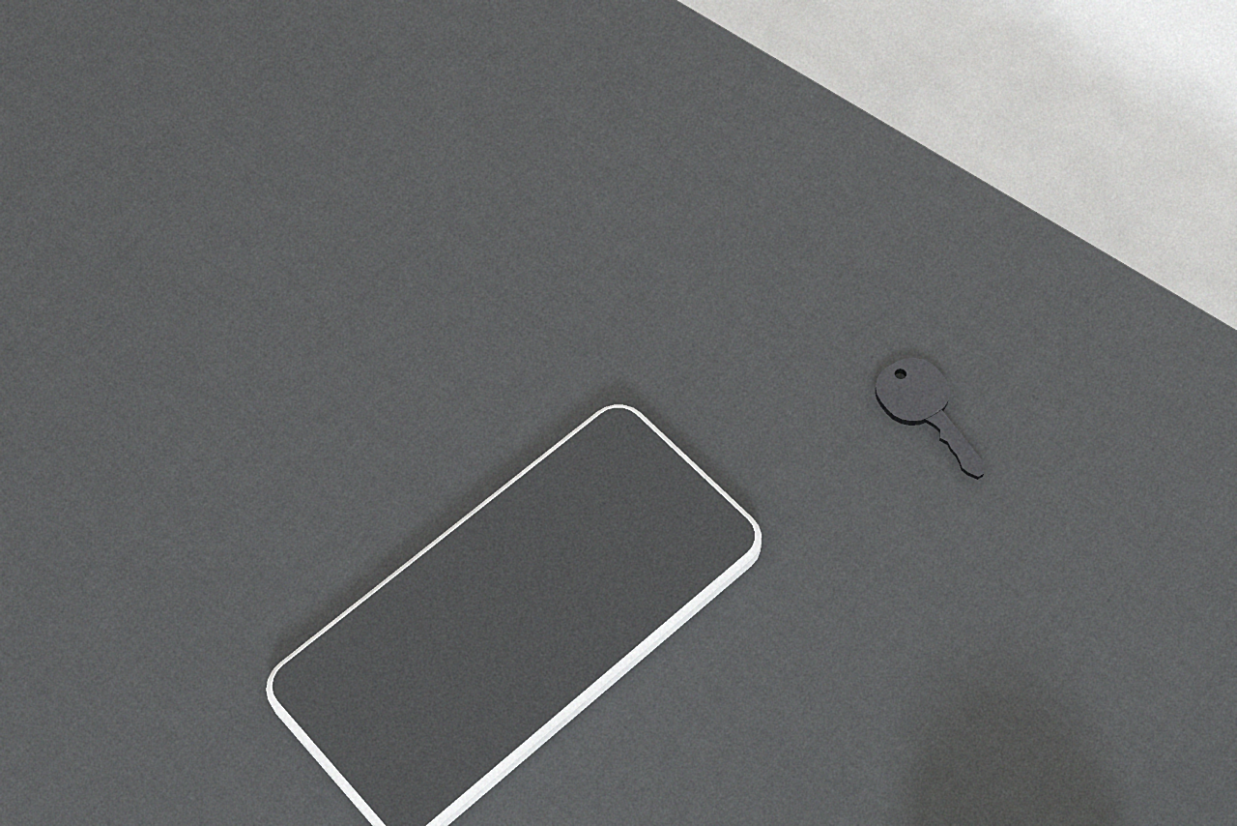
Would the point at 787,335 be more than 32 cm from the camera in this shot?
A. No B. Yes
B. Yes
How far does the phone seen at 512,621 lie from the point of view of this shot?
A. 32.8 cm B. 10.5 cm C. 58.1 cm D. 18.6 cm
C. 58.1 cm
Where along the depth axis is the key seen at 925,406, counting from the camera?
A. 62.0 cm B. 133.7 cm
A. 62.0 cm
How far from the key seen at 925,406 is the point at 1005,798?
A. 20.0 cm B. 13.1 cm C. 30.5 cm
B. 13.1 cm
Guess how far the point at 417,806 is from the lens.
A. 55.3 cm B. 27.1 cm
A. 55.3 cm
